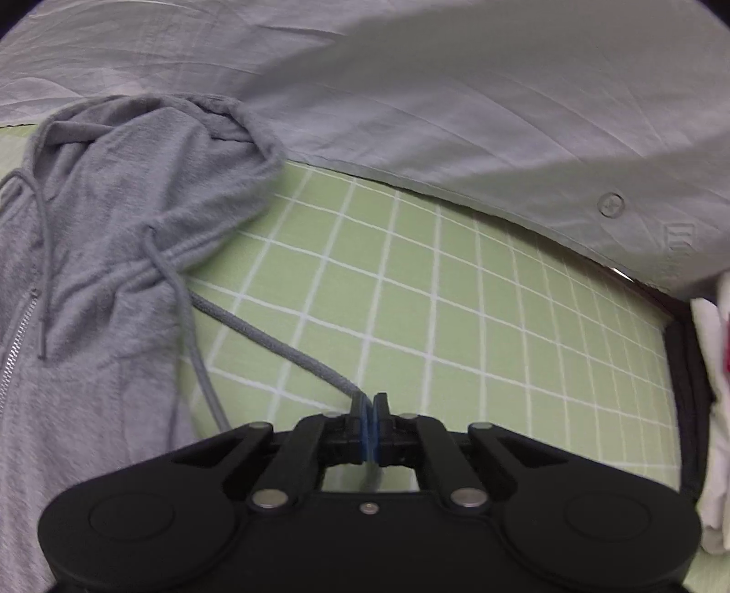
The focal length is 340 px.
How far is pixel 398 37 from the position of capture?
0.635ft

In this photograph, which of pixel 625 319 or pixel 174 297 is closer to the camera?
pixel 174 297

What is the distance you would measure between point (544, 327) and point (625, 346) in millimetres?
128

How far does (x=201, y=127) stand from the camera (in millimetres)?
219

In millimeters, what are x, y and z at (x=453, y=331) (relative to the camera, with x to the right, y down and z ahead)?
(52, 8, 218)

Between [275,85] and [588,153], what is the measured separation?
274 millimetres

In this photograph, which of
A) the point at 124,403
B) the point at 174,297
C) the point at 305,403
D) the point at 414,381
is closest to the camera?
the point at 124,403

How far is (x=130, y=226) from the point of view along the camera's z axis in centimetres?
14.8

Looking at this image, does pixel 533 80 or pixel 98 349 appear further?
pixel 533 80

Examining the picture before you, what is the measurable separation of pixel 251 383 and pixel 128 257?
0.097 meters

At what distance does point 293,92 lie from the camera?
9.63 inches

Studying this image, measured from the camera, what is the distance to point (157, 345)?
129mm

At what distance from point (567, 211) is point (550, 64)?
0.446 feet

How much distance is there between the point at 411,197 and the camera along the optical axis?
0.935 ft

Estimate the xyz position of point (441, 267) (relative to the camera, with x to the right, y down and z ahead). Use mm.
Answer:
(50, -38, 247)

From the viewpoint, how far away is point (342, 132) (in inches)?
10.23

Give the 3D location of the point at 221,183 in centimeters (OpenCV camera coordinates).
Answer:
(-11.5, -10.2, 22.5)

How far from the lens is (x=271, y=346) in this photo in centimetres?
17.3

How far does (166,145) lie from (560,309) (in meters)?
0.354

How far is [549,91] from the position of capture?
0.198 metres

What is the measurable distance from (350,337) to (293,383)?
0.043 metres

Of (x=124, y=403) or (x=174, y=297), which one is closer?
(x=124, y=403)

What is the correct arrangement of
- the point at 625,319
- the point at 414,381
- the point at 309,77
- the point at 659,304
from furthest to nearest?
the point at 659,304, the point at 625,319, the point at 309,77, the point at 414,381
